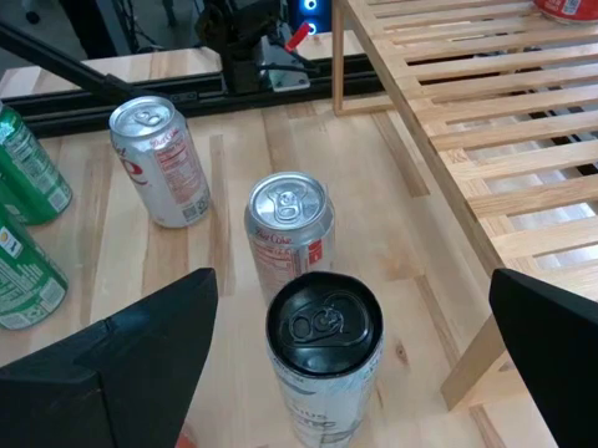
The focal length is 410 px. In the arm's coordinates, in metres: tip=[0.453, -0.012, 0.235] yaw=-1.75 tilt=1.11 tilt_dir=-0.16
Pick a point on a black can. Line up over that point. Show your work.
Black can: pixel (328, 342)
Spot straight below the gripper: below the picture
Gap right in the picture ≈ -0.013 m
Gap up in the picture ≈ 0.023 m
Picture right, in the arm's axes = (cos(yaw), sin(yaw)) = (cos(-1.75), sin(-1.75)) = (-0.178, -0.984)
Picture up, in the arm's axes = (-sin(yaw), cos(yaw)) = (0.984, -0.178)
Move = gap right × picture right + gap up × picture up = -0.013 × (-0.178, -0.984) + 0.023 × (0.984, -0.178) = (0.025, 0.009) m
New position = tip + move = (0.453, -0.012) + (0.025, 0.009) = (0.478, -0.003) m
Distance to move = √(0.025² + 0.009²) = 0.027 m
Lined up already (within 0.02 m)? 0.027 ≥ 0.02, so no
